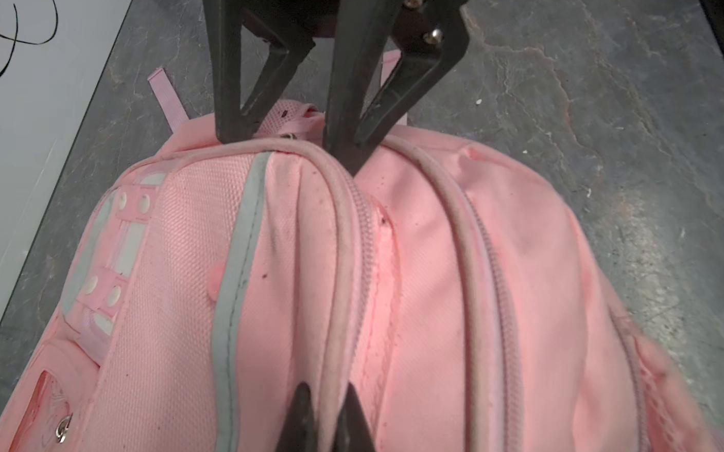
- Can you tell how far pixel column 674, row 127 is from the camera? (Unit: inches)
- 10 inches
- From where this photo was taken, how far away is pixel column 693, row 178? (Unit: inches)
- 10 inches
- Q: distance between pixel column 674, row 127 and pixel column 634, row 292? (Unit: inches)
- 5 inches
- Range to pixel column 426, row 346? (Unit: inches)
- 4 inches
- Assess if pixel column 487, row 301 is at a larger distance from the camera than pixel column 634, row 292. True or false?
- false
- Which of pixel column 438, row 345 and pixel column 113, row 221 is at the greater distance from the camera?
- pixel column 113, row 221
